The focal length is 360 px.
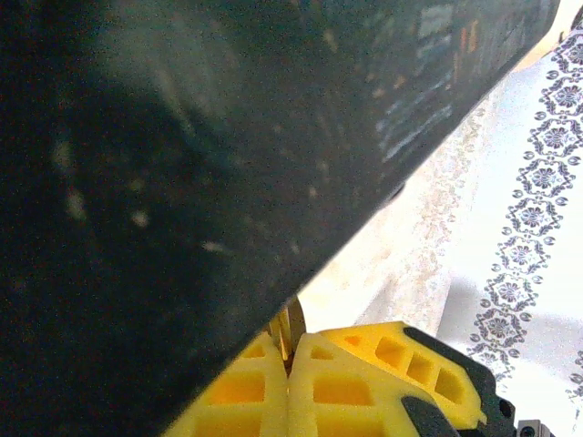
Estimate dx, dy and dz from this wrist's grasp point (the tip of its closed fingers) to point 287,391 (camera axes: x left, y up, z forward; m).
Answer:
(0.002, 0.003, -0.028)

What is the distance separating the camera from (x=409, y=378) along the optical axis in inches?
5.33

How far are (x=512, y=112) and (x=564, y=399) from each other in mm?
430

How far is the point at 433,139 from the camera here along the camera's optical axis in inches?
2.57

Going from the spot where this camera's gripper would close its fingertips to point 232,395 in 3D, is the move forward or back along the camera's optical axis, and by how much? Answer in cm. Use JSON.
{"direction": "back", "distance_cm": 2.1}

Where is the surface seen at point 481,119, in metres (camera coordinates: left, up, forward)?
(-0.236, 0.121, 0.433)

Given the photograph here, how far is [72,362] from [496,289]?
2.097 feet

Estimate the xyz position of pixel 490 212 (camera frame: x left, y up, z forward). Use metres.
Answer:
(-0.326, 0.010, 0.570)

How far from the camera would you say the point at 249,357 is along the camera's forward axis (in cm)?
7.7

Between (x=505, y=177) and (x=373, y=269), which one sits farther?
(x=505, y=177)

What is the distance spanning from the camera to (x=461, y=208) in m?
0.466

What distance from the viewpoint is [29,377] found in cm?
3.6

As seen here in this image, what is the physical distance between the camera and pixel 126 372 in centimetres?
4.2

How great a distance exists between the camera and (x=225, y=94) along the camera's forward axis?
4.1 centimetres

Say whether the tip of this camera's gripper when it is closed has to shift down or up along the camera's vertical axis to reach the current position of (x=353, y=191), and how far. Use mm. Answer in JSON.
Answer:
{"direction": "up", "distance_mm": 39}

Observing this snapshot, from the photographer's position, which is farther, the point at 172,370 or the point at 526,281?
the point at 526,281

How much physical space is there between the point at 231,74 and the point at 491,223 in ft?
2.049

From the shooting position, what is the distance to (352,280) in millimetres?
252

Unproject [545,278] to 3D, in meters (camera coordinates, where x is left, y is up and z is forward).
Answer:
(-0.382, -0.088, 0.525)

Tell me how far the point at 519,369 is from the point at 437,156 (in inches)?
16.26

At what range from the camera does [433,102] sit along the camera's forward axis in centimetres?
6.2

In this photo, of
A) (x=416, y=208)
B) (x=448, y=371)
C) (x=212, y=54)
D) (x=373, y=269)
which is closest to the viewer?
(x=212, y=54)

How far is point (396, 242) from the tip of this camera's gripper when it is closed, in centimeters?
23.0

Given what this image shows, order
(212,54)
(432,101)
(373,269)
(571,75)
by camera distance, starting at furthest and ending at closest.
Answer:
1. (571,75)
2. (373,269)
3. (432,101)
4. (212,54)

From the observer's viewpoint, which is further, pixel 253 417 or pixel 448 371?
pixel 448 371

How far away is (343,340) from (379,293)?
176mm

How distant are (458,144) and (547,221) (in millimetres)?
264
